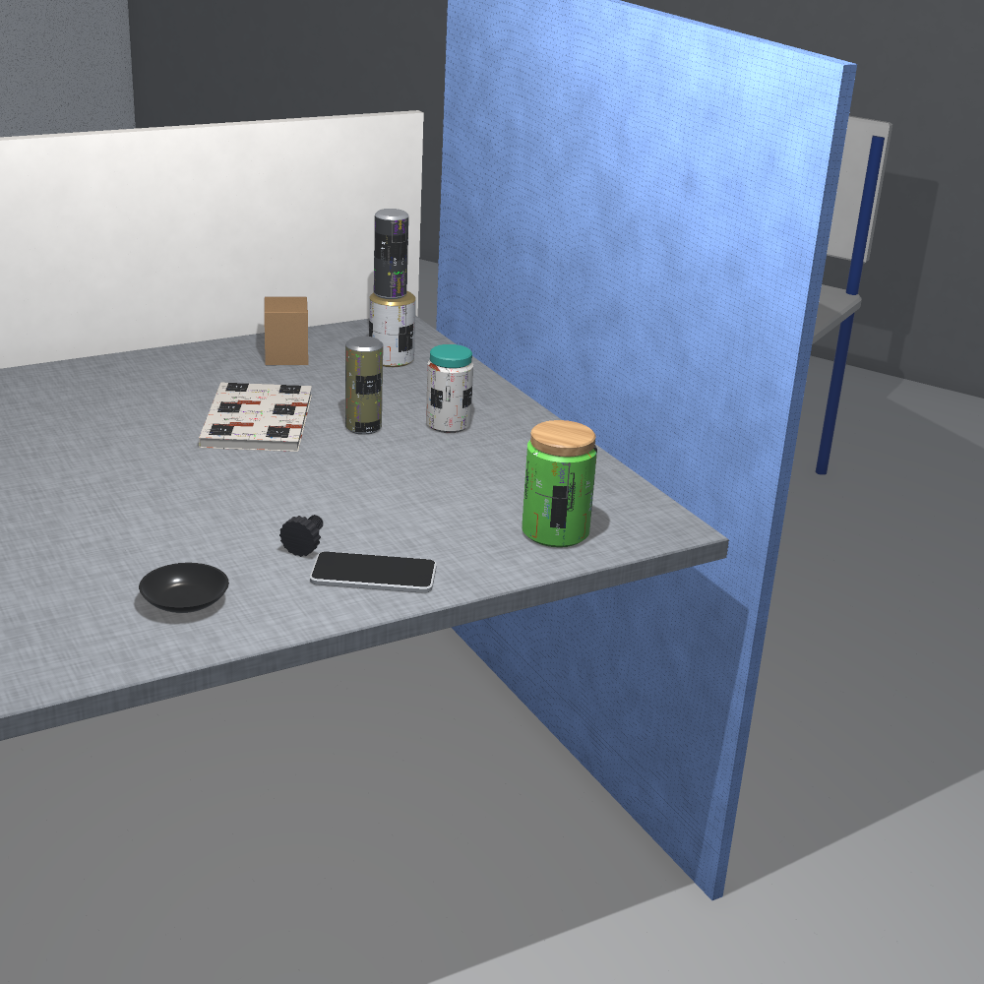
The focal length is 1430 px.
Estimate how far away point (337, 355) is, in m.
2.328
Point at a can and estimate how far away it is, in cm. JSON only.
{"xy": [391, 253], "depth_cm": 221.9}
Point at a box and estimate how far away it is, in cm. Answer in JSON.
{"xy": [285, 331], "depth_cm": 225.3}
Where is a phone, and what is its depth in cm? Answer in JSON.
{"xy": [373, 572], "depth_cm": 169.1}
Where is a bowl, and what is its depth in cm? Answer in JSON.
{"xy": [184, 586], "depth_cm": 164.7}
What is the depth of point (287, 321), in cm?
224.6
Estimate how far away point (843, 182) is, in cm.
320.2
